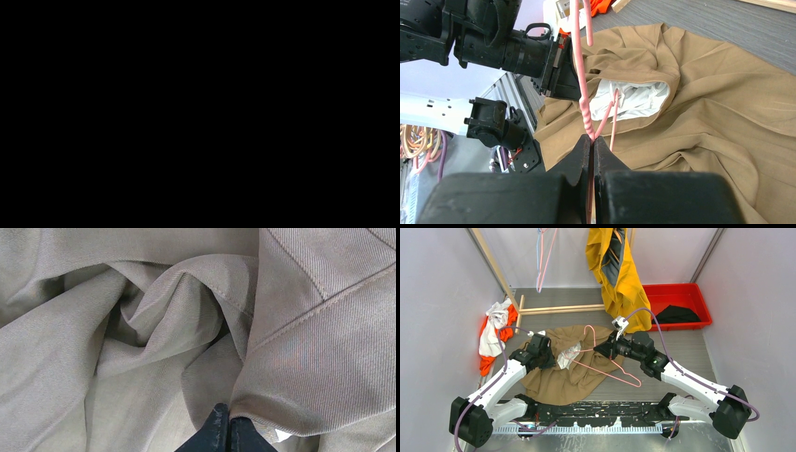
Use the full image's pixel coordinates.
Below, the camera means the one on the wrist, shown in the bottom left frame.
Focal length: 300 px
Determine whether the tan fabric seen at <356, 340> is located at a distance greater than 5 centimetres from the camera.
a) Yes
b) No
a)
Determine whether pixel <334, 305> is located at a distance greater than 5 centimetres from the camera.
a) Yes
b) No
a)
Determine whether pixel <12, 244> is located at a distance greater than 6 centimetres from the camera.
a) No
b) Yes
b)
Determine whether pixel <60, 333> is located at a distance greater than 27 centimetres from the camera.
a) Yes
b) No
b)
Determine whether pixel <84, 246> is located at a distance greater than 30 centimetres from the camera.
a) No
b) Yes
a)
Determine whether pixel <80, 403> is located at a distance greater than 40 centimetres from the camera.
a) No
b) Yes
a)
